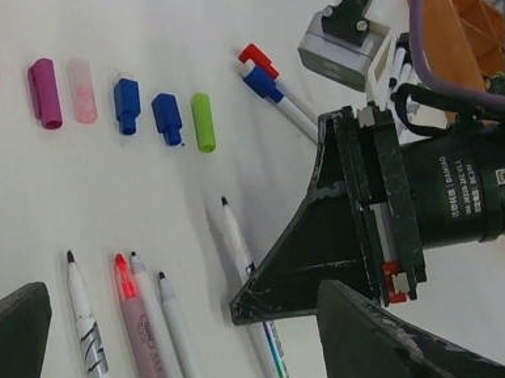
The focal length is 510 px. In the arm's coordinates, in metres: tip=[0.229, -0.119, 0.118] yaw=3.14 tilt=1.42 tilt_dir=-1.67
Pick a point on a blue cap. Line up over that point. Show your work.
Blue cap: pixel (165, 109)
Going straight down, the gripper lands at: (57, 372)
Gap right in the image ≈ 0.047 m
Gap up in the image ≈ 0.169 m
Image right, in the arm's axes = (cos(yaw), sin(yaw)) = (cos(3.14), sin(3.14)) = (-1.000, 0.002)
Image up, in the arm's axes = (-sin(yaw), cos(yaw)) = (-0.002, -1.000)
Move = gap right · image right + gap up · image up = 0.047 · (-1.000, 0.002) + 0.169 · (-0.002, -1.000) = (-0.047, -0.169) m
Target = tip + move = (0.229, -0.119) + (-0.047, -0.169) = (0.182, -0.288) m
Length of the move = √((-0.047)² + (-0.169)²) = 0.175 m
Lined up before the move (within 0.02 m)? 0.175 ≥ 0.02, so no
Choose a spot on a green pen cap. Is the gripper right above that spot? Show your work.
Green pen cap: pixel (200, 102)
Going straight down, the gripper lands at: (57, 372)
Gap right in the image ≈ 0.075 m
Gap up in the image ≈ 0.188 m
Image right, in the arm's axes = (cos(yaw), sin(yaw)) = (cos(3.14), sin(3.14)) = (-1.000, 0.002)
Image up, in the arm's axes = (-sin(yaw), cos(yaw)) = (-0.002, -1.000)
Move = gap right · image right + gap up · image up = 0.075 · (-1.000, 0.002) + 0.188 · (-0.002, -1.000) = (-0.075, -0.188) m
Target = tip + move = (0.229, -0.119) + (-0.075, -0.188) = (0.154, -0.307) m
Length of the move = √((-0.075)² + (-0.188)²) = 0.202 m
Lined up (within 0.02 m)? 0.202 ≥ 0.02, so no
